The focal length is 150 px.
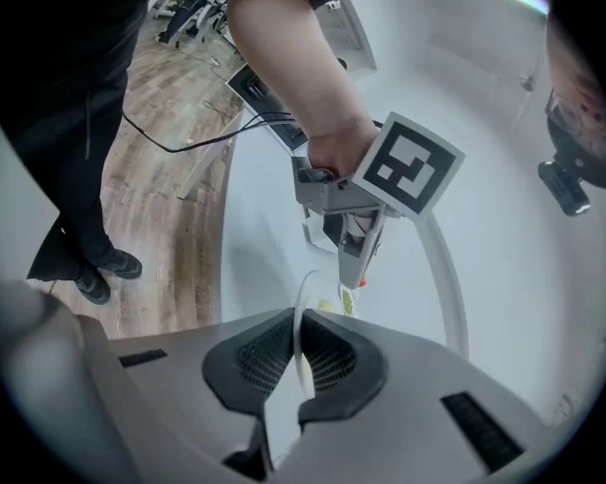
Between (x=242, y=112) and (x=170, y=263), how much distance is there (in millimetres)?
832

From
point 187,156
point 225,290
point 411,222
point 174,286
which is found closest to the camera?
point 225,290

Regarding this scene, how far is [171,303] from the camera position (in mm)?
610

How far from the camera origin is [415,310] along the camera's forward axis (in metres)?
1.074

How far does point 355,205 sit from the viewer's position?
125 mm

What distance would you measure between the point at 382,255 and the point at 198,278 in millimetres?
1512

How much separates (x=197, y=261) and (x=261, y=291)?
0.848 m

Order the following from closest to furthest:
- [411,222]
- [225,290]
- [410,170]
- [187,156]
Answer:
[410,170] < [225,290] < [187,156] < [411,222]

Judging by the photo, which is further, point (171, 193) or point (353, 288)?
point (171, 193)

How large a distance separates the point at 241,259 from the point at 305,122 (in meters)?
0.192

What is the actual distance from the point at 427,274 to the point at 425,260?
0.124 meters

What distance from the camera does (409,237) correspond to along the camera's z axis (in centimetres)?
120.6

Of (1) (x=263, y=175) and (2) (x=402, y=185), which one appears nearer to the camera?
(2) (x=402, y=185)

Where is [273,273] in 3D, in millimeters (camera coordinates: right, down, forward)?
(-53, 56, 257)

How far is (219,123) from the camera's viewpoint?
4.193ft

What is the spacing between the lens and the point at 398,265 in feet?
4.013

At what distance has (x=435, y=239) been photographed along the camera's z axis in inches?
42.45

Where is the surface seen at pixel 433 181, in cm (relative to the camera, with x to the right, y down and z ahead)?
(9.3, -4.3, 8.0)

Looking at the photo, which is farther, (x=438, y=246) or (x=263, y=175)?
(x=438, y=246)

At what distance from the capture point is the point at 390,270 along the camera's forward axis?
125.8 centimetres

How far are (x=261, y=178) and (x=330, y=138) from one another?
0.245 m

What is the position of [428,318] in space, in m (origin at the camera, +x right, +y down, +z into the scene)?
(1.117, 0.695, 0.996)

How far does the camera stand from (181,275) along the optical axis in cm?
70.5
